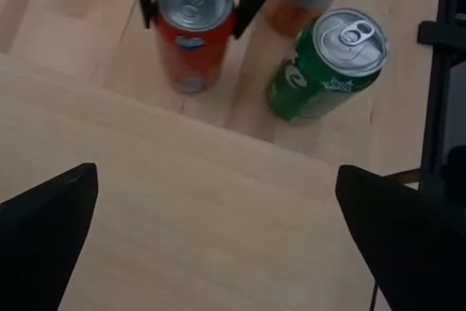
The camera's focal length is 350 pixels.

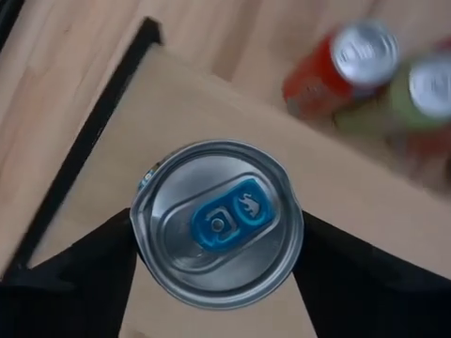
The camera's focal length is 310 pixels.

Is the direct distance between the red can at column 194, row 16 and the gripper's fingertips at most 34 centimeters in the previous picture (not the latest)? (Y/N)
Y

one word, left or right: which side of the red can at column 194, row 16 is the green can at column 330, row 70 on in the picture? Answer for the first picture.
right

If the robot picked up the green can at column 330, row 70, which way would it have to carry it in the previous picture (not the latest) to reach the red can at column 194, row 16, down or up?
up

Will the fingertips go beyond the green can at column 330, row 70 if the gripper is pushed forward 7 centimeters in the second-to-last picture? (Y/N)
N

